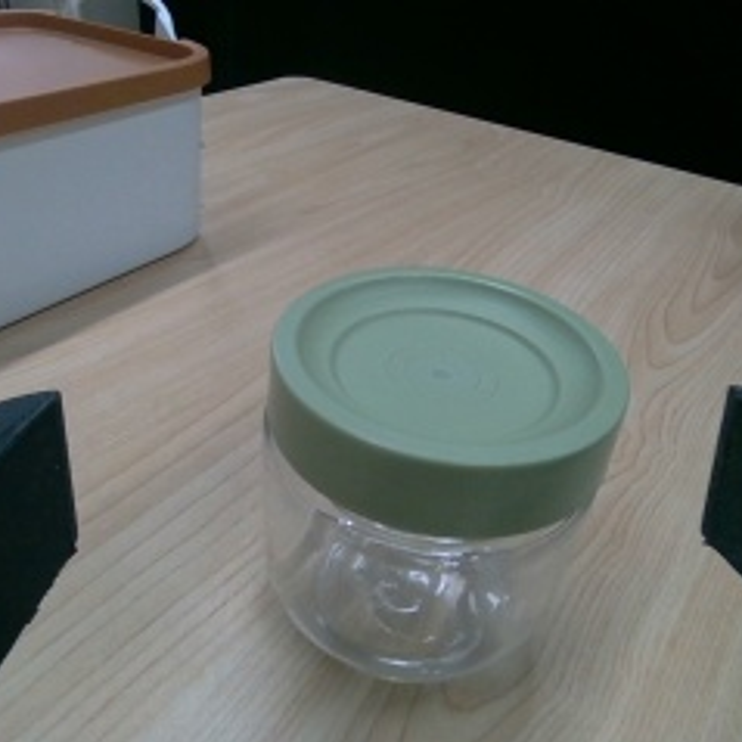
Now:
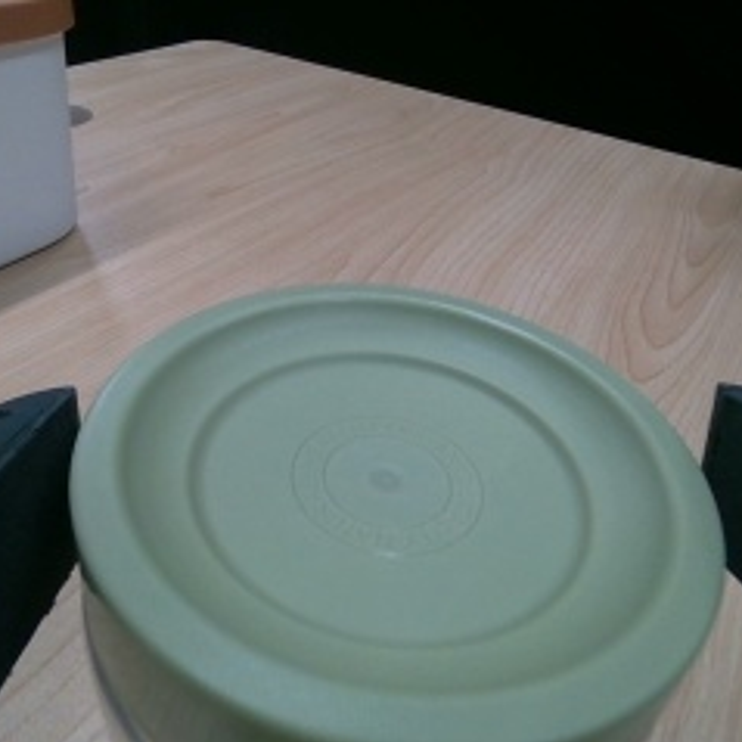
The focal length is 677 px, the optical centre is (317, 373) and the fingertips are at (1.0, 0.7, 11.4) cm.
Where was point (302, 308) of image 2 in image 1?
[392, 280]
